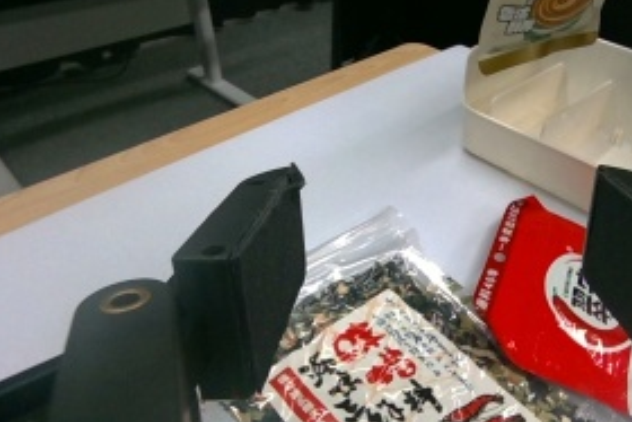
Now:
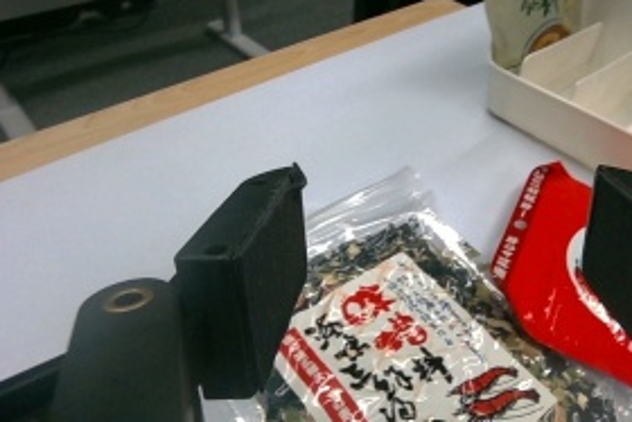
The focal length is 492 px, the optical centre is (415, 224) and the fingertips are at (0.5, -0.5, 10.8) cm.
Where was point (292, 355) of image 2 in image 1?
[287, 393]
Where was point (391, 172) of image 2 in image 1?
[375, 213]
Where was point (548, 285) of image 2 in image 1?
[529, 313]
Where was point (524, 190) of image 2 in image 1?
[502, 224]
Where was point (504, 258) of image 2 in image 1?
[485, 290]
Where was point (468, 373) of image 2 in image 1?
[456, 402]
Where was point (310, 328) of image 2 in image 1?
[304, 366]
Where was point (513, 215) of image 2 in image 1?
[492, 249]
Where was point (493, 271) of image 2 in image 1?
[475, 303]
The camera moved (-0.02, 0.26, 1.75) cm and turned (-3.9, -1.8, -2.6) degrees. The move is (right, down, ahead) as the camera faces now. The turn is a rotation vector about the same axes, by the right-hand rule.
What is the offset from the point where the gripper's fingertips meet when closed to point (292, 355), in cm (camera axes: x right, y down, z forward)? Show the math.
Same point in image 1: (287, 393)
Lens distortion: small
With the camera's turn undone = (287, 393) rotated by (3.9, 1.8, 2.6) degrees = (299, 350)
Disparity in x = 299 - 292 = 7 px, too small to triangulate
Depth ≈ 24.2 cm
Right of the camera = (x - centre x) × depth / focal length = (292 - 415) × 24.2 / 492 = -6.0 cm
Down from the camera = (y - centre y) × depth / focal length = (355 - 224) × 24.2 / 492 = 6.4 cm
Offset = (right, down, depth) - fingertips = (-6.0, 6.4, 24.2) - (0.5, -0.5, 10.8) = (-6.5, 6.9, 13.4) cm
Is that point where the fingertips would close? no
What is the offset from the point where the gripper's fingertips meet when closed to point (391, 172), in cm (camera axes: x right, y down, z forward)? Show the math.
Same point in image 1: (375, 213)
Lens distortion: small
With the camera's turn undone = (375, 213) rotated by (3.9, 1.8, 2.6) degrees = (392, 178)
Disparity in y = 178 - 172 = 6 px, too small to triangulate
Depth ≈ 37.2 cm
Right of the camera = (x - centre x) × depth / focal length = (391 - 415) × 37.2 / 492 = -1.8 cm
Down from the camera = (y - centre y) × depth / focal length = (172 - 224) × 37.2 / 492 = -3.9 cm
Offset = (right, down, depth) - fingertips = (-1.8, -3.9, 37.2) - (0.5, -0.5, 10.8) = (-2.3, -3.4, 26.4) cm
Is that point where the fingertips would close? no
